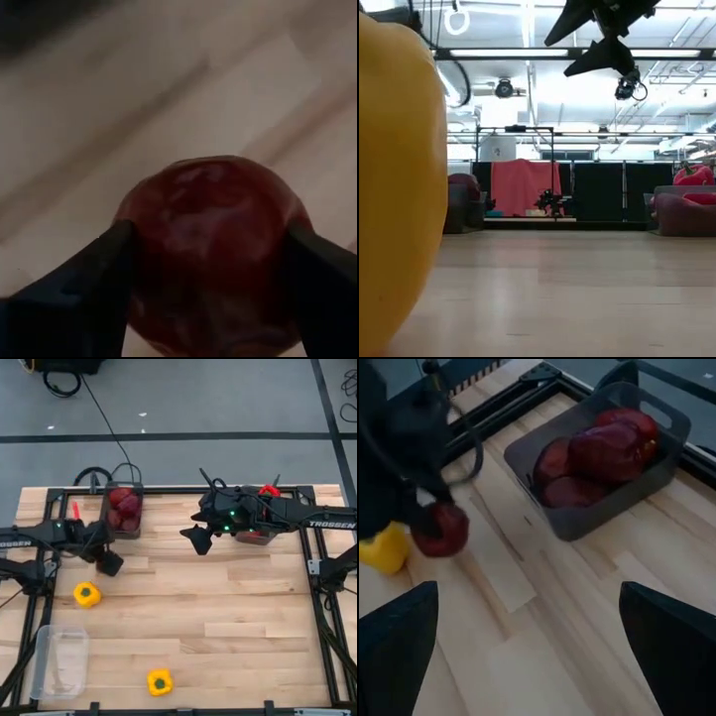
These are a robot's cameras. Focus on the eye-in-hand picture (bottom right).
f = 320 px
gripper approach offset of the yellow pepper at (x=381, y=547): 0.303 meters.
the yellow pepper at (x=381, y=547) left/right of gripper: Left.
